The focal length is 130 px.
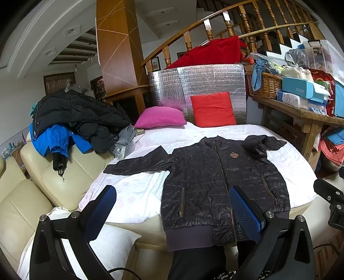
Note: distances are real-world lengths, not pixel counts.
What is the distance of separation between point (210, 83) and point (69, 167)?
4.473 feet

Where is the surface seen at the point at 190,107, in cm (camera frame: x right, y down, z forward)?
(20.6, -42.2, 134.0)

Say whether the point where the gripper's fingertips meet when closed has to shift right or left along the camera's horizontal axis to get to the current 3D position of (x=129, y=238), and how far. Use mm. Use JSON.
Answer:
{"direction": "left", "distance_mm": 161}

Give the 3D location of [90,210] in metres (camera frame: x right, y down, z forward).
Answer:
(-0.054, 0.042, 0.070)

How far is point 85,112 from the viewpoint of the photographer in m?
0.63

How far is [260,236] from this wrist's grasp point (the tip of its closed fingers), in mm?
97

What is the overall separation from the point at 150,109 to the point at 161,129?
0.24 m

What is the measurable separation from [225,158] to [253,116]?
99.6 centimetres

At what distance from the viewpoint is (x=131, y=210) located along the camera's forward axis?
0.46 meters

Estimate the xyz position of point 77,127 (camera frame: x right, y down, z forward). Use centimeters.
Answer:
(-54.7, -11.9, 62.7)

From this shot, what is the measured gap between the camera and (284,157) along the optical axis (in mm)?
513

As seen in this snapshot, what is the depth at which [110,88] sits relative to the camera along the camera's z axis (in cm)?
112.3

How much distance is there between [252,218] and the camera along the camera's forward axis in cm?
6.3

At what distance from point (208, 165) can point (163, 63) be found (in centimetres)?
441.2

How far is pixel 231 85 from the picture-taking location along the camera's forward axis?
1.13 meters

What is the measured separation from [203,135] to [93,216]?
92.3 cm

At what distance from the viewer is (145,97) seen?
1242mm

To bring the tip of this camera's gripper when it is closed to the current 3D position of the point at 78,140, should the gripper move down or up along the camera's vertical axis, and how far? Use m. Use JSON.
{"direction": "up", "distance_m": 0.076}

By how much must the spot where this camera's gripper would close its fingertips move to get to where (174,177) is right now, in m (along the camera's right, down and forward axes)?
(0.016, 0.090, 0.418)

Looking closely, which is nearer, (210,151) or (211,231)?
(211,231)

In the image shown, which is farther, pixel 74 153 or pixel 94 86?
pixel 94 86

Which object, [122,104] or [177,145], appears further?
[122,104]

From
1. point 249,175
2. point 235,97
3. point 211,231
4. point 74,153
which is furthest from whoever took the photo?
point 235,97

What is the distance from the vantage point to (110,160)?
2.761ft

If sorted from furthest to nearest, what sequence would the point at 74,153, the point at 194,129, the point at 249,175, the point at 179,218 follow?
the point at 194,129 → the point at 74,153 → the point at 249,175 → the point at 179,218

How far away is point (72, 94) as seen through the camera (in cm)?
63.6

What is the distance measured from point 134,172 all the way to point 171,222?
1.210 ft
